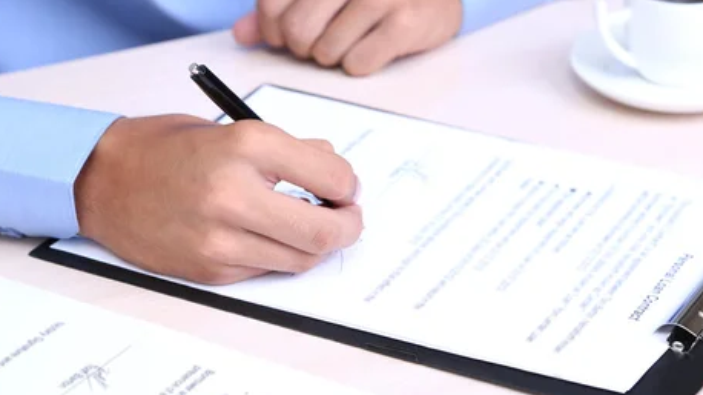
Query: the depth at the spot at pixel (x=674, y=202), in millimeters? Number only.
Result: 857
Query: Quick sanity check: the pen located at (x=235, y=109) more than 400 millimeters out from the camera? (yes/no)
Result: Yes
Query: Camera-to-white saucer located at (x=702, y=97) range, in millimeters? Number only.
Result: 934
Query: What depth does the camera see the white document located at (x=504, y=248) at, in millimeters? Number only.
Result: 830
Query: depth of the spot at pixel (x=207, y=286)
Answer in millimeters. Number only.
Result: 827
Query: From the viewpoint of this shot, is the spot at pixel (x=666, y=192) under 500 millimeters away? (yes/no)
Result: No
